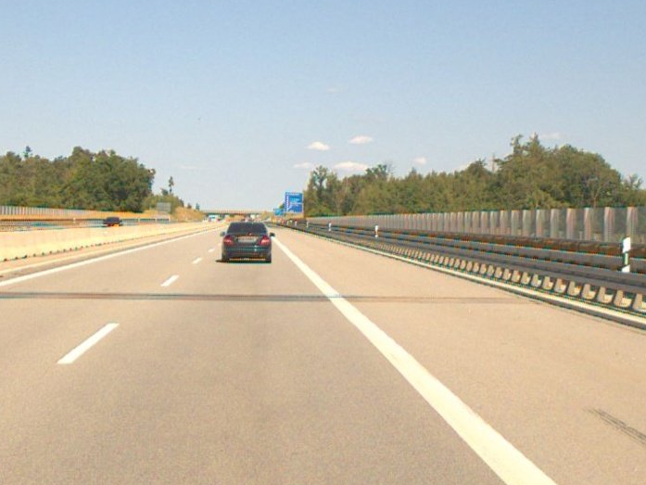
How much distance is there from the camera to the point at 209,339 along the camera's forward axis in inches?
752

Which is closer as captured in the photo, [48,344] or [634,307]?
[48,344]

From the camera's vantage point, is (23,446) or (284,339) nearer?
(23,446)

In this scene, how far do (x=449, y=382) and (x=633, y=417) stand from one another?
103 inches

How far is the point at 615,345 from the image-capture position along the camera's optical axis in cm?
1865

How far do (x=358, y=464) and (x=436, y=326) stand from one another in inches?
470

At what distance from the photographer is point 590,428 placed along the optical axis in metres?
11.3

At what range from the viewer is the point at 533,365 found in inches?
625

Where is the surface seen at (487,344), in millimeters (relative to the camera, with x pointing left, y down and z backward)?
(-2051, 1207, -18761)

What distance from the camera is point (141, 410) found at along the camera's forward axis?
12.1 meters

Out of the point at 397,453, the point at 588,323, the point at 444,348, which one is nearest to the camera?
the point at 397,453

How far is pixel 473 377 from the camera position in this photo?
1477cm

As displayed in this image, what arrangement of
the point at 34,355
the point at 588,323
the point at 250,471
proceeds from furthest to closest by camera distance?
the point at 588,323 → the point at 34,355 → the point at 250,471

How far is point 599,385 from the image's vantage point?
14.2 meters

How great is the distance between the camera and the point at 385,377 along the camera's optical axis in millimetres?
14755

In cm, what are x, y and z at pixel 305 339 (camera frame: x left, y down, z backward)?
(23, 118, -1903)

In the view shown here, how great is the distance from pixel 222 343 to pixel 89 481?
973 centimetres

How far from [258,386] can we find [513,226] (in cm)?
3198

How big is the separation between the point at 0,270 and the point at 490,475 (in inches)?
1196

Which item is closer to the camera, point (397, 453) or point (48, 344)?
point (397, 453)

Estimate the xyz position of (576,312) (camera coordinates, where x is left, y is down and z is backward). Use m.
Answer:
(-4.27, 1.13, -25.33)

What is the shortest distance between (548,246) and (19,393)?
2750 cm

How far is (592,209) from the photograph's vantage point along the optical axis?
116ft
